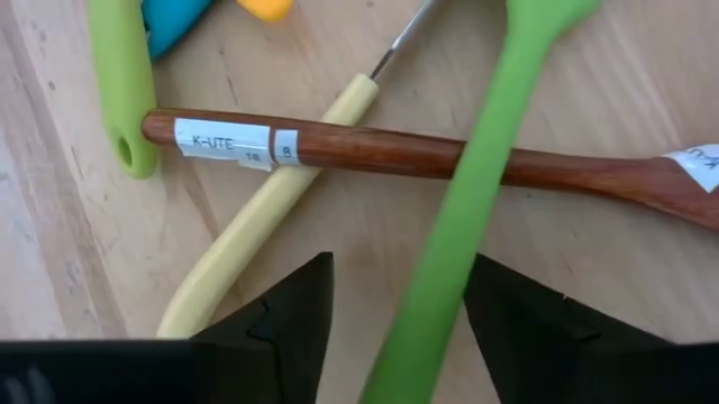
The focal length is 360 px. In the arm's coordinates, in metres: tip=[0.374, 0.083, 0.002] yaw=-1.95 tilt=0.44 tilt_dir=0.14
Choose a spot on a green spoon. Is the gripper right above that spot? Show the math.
Green spoon: pixel (408, 364)
Going straight down, the gripper lands at: (396, 264)
Error right in the picture ~ 0.007 m
Error up in the picture ~ -0.013 m
Picture right, in the arm's axes = (cos(yaw), sin(yaw)) = (cos(-1.95), sin(-1.95)) = (-0.370, -0.929)
Picture up, in the arm's axes = (-sin(yaw), cos(yaw)) = (0.929, -0.370)
Move = error right * picture right + error up * picture up = 0.007 * (-0.370, -0.929) + (-0.013) * (0.929, -0.370) = (-0.015, -0.002) m
Target = tip + move = (0.374, 0.083) + (-0.015, -0.002) = (0.359, 0.081) m
Length of the move = sqrt((-0.015)**2 + (-0.002)**2) = 0.015 m
Lined up (within 0.02 m)? 0.015 < 0.02, so yes
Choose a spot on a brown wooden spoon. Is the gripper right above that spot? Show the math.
Brown wooden spoon: pixel (647, 181)
Going straight down, the gripper lands at: (396, 264)
Error right in the picture ~ 0.064 m
Error up in the picture ~ 0.025 m
Picture right, in the arm's axes = (cos(yaw), sin(yaw)) = (cos(-1.95), sin(-1.95)) = (-0.370, -0.929)
Picture up, in the arm's axes = (-sin(yaw), cos(yaw)) = (0.929, -0.370)
Move = error right * picture right + error up * picture up = 0.064 * (-0.370, -0.929) + 0.025 * (0.929, -0.370) = (0.000, -0.069) m
Target = tip + move = (0.374, 0.083) + (0.000, -0.069) = (0.374, 0.014) m
Length of the move = sqrt(0.000**2 + (-0.069)**2) = 0.069 m
Lined up (within 0.02 m)? 0.069 >= 0.02, so no
